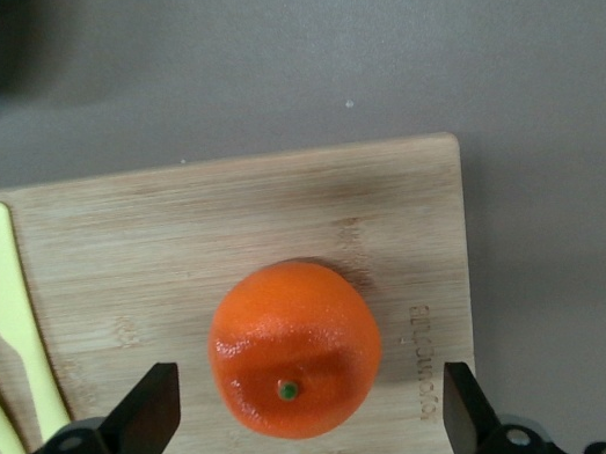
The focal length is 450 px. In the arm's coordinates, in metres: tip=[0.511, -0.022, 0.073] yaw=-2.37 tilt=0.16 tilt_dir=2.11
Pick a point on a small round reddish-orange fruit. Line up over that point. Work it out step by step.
Small round reddish-orange fruit: pixel (297, 350)
Where the gripper would land: (315, 356)
Gap right in the image ≈ -0.006 m
Gap up in the image ≈ 0.002 m
Image right, in the arm's axes = (cos(yaw), sin(yaw)) = (cos(-2.37), sin(-2.37)) = (-0.717, -0.697)
Image up, in the arm's axes = (-sin(yaw), cos(yaw)) = (0.697, -0.717)
Move = gap right × image right + gap up × image up = -0.006 × (-0.717, -0.697) + 0.002 × (0.697, -0.717) = (0.006, 0.003) m
Target = tip + move = (0.511, -0.022) + (0.006, 0.003) = (0.517, -0.019) m
Distance to move = √(0.006² + 0.003²) = 0.007 m
Lined up to begin with (within 0.02 m)? 0.007 < 0.02, so yes
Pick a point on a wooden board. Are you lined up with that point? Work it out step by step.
Wooden board: pixel (315, 211)
Where the gripper would land: (315, 356)
Gap right in the image ≈ -0.003 m
Gap up in the image ≈ 0.042 m
Image right, in the arm's axes = (cos(yaw), sin(yaw)) = (cos(-2.37), sin(-2.37)) = (-0.717, -0.697)
Image up, in the arm's axes = (-sin(yaw), cos(yaw)) = (0.697, -0.717)
Move = gap right × image right + gap up × image up = -0.003 × (-0.717, -0.697) + 0.042 × (0.697, -0.717) = (0.031, -0.028) m
Target = tip + move = (0.511, -0.022) + (0.031, -0.028) = (0.542, -0.050) m
Distance to move = √(0.031² + (-0.028)²) = 0.042 m
Lined up (within 0.02 m)? 0.042 ≥ 0.02, so no
